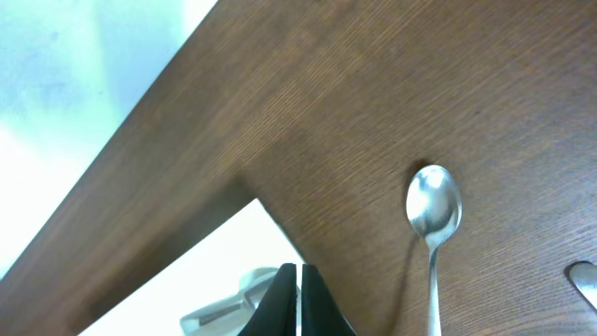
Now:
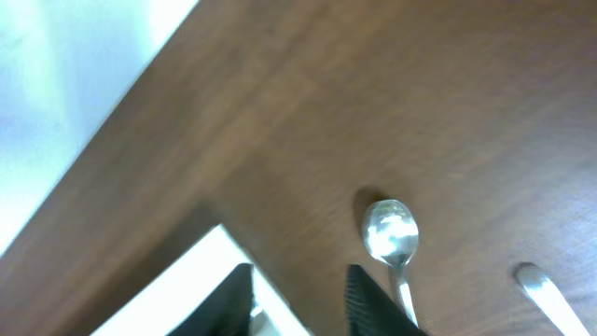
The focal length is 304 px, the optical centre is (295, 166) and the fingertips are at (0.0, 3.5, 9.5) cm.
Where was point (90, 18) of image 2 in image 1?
out of view
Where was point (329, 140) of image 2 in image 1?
[375, 117]
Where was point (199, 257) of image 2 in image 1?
[234, 230]
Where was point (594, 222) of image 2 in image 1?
out of view
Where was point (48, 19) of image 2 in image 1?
out of view
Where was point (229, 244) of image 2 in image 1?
[266, 218]
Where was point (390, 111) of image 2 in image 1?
[441, 89]
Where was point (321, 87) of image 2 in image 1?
[369, 61]
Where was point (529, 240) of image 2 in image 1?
[588, 237]
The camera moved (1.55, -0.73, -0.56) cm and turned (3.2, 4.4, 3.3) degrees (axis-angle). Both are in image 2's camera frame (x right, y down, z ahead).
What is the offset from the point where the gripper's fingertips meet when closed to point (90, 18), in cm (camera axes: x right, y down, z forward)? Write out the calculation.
Same point in image 1: out of view, so can't triangulate
Depth by eye ≈ 23.6 cm
Right of the camera ≈ -16.2 cm
Down from the camera ≈ -11.7 cm
From the fingertips = (right, down, depth) - fingertips = (-16.2, -11.7, 23.6) - (0.0, 3.5, 9.5) = (-16.2, -15.2, 14.1) cm
Between the fingers? no
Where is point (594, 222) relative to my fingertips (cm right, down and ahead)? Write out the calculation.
Same point in image 1: out of view, so can't triangulate
Depth by eye ≈ 22.7 cm
Right of the camera ≈ 22.6 cm
Down from the camera ≈ 4.2 cm
From the fingertips = (right, down, depth) - fingertips = (22.6, 4.2, 22.7) - (0.0, 3.5, 9.5) = (22.6, 0.7, 13.2) cm
Between the fingers? no
